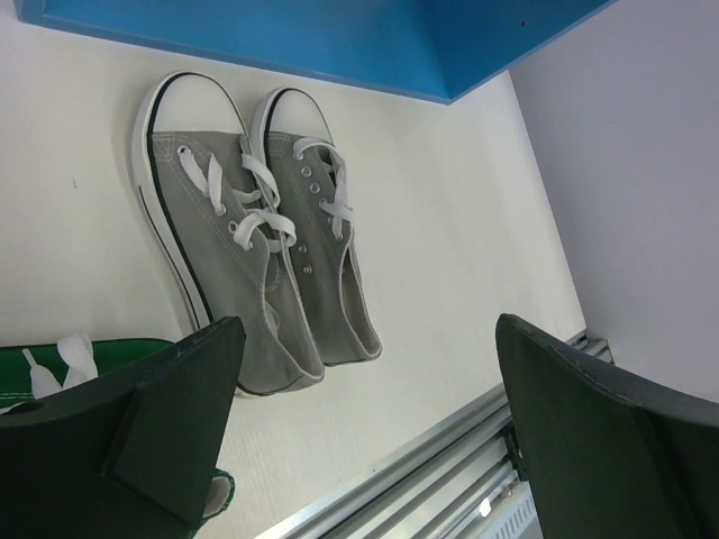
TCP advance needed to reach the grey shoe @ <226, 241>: 4.9 inches
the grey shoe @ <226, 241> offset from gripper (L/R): Left: 3.8 inches
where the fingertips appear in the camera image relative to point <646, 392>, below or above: Above
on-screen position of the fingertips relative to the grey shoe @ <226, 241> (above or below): Below
